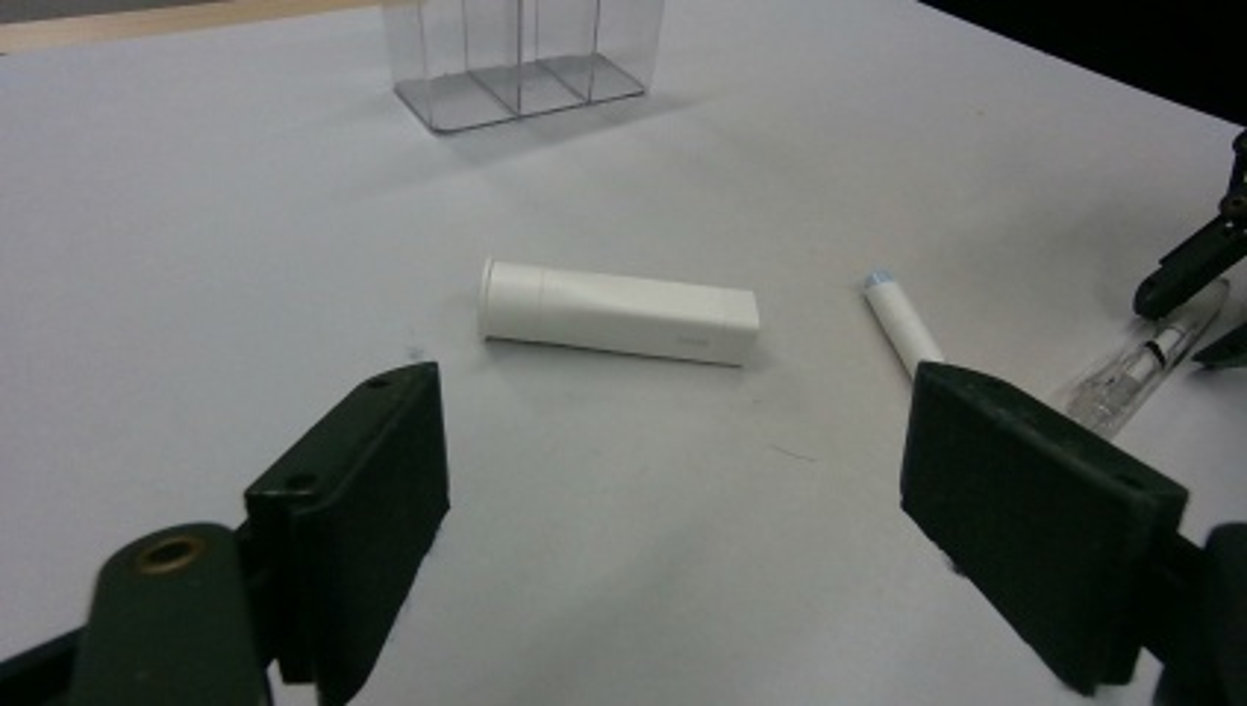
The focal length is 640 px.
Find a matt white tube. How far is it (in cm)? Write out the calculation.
Position in the image: (619, 313)
Endpoints: (482, 298), (759, 330)
Size in the image = sqrt((759 - 482)^2 + (330 - 298)^2) = 279 px
Physical size: about 8.7 cm
Depth = focal length * physical size / size in the image = 640 * 8.7 / 279 = 20.0 cm
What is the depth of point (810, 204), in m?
0.29
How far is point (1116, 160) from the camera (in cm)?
36.8
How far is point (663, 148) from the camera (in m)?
0.31
